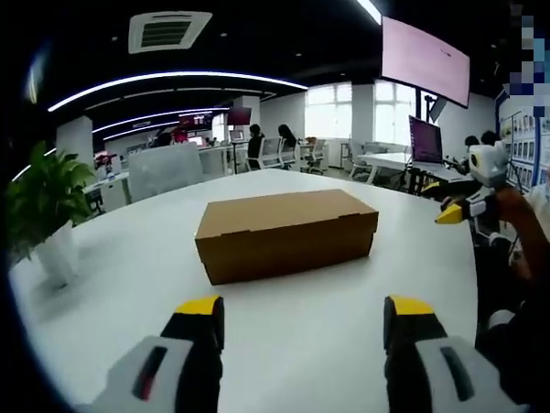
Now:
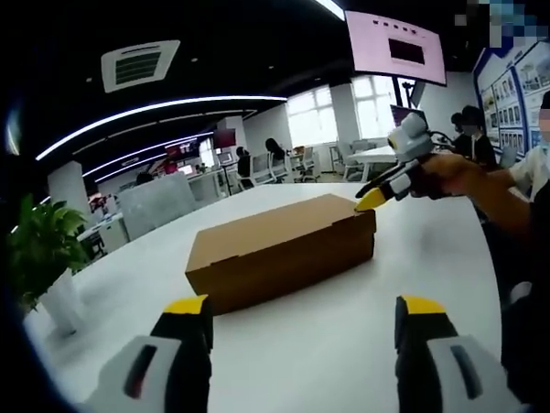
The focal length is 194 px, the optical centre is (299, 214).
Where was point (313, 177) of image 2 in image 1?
[320, 169]
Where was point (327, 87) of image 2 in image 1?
[349, 84]
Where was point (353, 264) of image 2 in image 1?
[350, 257]
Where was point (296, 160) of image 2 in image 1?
[306, 150]
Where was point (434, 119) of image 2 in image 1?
[448, 137]
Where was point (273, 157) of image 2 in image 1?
[284, 143]
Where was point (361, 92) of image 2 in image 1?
[382, 95]
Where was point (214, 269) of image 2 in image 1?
[223, 240]
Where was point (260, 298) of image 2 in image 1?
[260, 275]
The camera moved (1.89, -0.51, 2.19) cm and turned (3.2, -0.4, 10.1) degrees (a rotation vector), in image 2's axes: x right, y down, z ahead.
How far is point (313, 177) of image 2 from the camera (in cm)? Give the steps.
Match in image 1: (320, 169)
Lens distortion: small
Without the rotation = (320, 169) rotated by (-3.2, 0.4, -10.1) degrees = (314, 177)
Shift in x = 314 - 313 = 1 px, too small to triangulate
Depth by eye: about 490.4 cm
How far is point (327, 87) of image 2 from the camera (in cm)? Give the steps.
Match in image 1: (349, 84)
Lens distortion: too large to triangulate
Depth by eye: about 479.6 cm
